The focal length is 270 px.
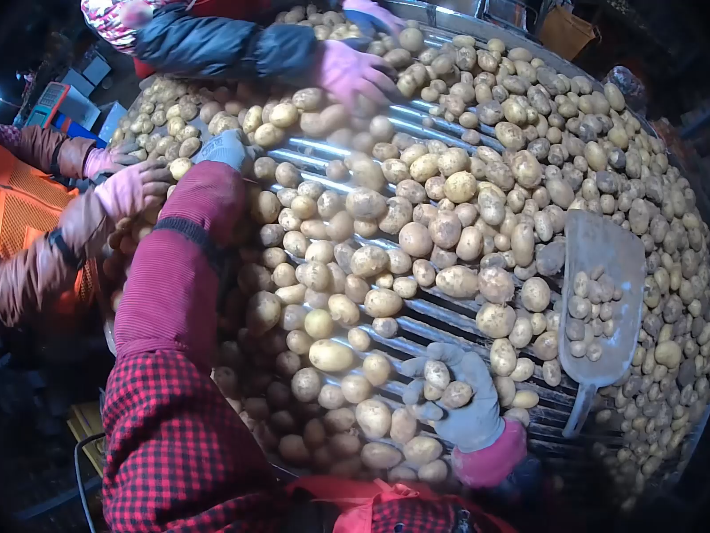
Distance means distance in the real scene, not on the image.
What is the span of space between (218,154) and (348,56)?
0.801 ft

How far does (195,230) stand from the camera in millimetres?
249

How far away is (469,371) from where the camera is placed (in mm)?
247

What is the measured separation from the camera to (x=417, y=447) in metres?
0.31

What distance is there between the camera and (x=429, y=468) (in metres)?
0.30

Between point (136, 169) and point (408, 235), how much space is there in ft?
1.51

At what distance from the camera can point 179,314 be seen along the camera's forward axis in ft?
0.62

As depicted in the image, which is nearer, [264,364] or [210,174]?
[210,174]

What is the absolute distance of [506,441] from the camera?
0.24 m

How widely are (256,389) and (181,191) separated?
0.29 metres

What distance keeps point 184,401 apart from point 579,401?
446 mm

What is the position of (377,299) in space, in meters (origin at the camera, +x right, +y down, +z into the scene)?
(0.028, 0.042, 0.340)

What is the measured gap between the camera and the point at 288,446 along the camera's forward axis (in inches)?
12.72

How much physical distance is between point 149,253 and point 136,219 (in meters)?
0.33

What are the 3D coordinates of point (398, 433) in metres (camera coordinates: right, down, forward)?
(0.061, 0.227, 0.321)

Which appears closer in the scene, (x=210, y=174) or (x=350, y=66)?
(x=210, y=174)

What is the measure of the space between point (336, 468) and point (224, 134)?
513 millimetres

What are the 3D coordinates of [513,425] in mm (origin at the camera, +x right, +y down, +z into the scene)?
(196, 195, 252)

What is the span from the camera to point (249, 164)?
14.49 inches

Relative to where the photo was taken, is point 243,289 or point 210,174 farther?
point 243,289

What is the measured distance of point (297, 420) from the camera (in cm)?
35.0
